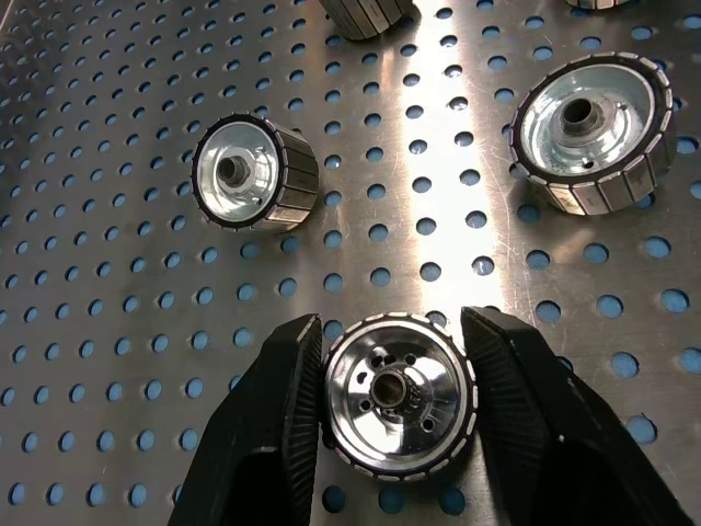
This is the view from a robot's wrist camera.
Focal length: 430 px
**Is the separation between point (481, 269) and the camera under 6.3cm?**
No.

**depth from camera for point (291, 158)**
14.1cm.

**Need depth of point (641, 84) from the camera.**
11.0cm.

